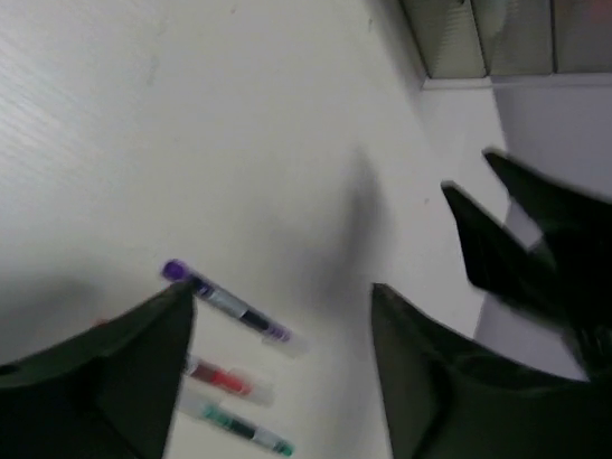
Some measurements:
The forward offset of the box located at (495, 20) from the gripper's fingertips along the gripper's axis is 24 cm.
I need to move sideways to line up with the box located at (495, 20), and the move is 15 cm right.
